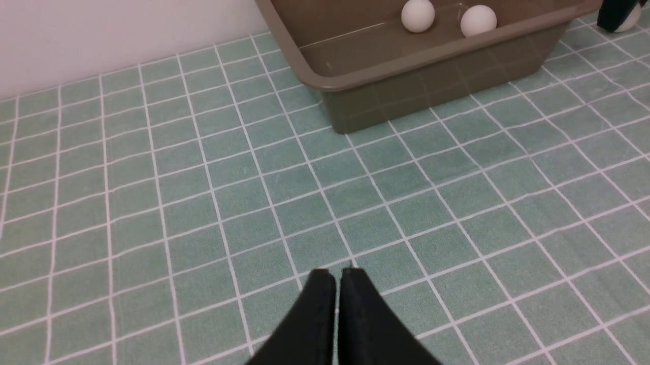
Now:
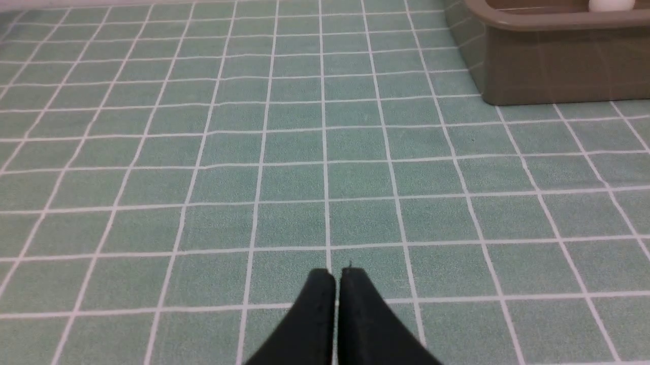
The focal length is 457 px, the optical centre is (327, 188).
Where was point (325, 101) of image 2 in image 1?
[207, 163]
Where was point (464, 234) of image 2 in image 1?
[338, 254]
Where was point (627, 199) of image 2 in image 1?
[448, 192]
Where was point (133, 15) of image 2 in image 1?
[3, 114]
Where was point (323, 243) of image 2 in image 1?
[234, 295]
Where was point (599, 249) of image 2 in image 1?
[432, 238]
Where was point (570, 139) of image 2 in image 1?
[403, 150]
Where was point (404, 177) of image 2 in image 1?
[286, 218]
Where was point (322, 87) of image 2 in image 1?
[201, 149]
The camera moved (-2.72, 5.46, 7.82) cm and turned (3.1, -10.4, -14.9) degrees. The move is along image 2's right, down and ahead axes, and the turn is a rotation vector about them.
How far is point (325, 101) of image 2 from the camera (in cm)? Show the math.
Match in image 1: (207, 163)
Lens distortion: small
Without the rotation = (207, 163) rotated by (-3.1, 10.4, 14.9) degrees = (299, 169)
Disparity in y = 169 - 101 = 68 px
Pixels from centre = 169 - 188 = -19 px
Depth = (focal length * move down - pixels from centre * move ahead) / disparity = (457 * 5.46 - (-19) * 7.82) / 68 = (2495.22 - (-148.58)) / 68 = 2643.8 / 68 = 38.9 cm
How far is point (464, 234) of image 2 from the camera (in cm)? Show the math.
Match in image 1: (338, 254)
Lens distortion: small
Without the rotation = (338, 254) rotated by (-3.1, 10.4, 14.9) degrees = (401, 292)
Disparity in x = 401 - 464 = -63 px
Pixels from centre = 401 - 327 = 74 px
Depth = (focal length * move right - pixels from centre * move ahead) / disparity = (457 * (-2.72) - 74 * 7.82) / (-63) = (-1243.04 - 578.68) / (-63) = -1821.72 / (-63) = 28.9 cm
